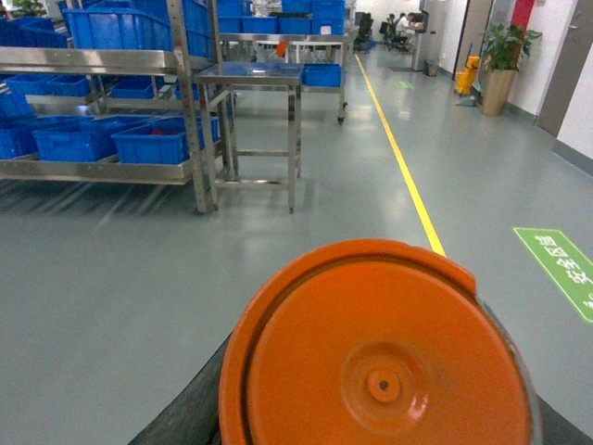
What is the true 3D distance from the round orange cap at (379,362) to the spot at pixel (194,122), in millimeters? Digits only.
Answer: 2077
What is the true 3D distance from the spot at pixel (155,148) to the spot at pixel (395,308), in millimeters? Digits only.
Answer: 2099
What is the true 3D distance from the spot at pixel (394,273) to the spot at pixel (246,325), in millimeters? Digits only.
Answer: 29
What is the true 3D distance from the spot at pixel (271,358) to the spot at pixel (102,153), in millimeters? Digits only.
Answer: 2360
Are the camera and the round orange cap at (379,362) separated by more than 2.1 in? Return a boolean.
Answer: True
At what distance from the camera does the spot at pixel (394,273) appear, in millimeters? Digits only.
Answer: 68
